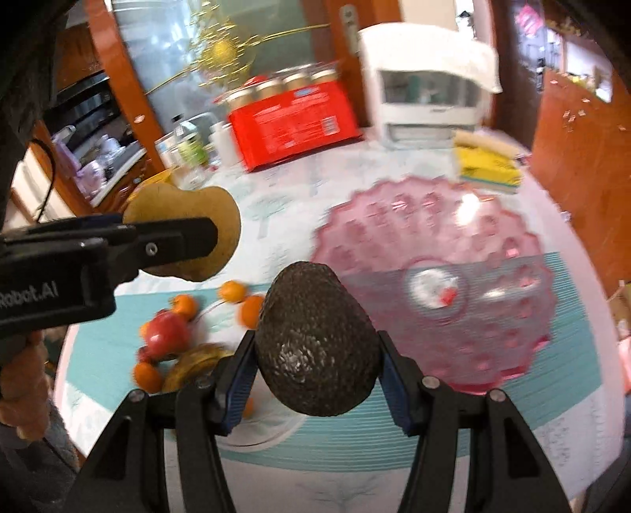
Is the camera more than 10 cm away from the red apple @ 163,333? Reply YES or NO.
YES
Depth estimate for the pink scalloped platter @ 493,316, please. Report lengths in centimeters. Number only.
20.6
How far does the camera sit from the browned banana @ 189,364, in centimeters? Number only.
23.6
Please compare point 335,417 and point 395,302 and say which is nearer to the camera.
point 335,417
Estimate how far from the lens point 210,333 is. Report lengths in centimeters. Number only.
29.0
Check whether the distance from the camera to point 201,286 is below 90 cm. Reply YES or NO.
YES
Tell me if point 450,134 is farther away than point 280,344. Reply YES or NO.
YES
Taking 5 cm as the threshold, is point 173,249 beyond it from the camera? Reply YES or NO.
YES
